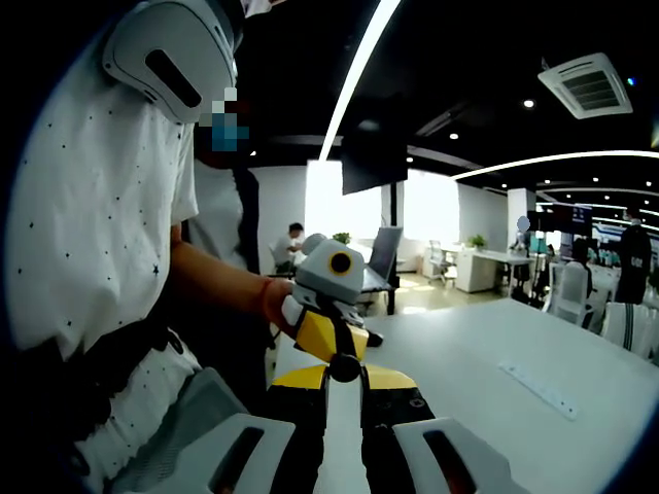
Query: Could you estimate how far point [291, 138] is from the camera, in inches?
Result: 132.1 in
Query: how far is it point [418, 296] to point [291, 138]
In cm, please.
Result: 351.0 cm
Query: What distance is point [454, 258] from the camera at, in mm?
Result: 4206 mm
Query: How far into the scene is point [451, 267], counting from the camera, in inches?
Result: 168.4 in
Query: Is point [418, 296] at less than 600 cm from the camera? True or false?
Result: true
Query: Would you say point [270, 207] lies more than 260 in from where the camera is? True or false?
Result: false
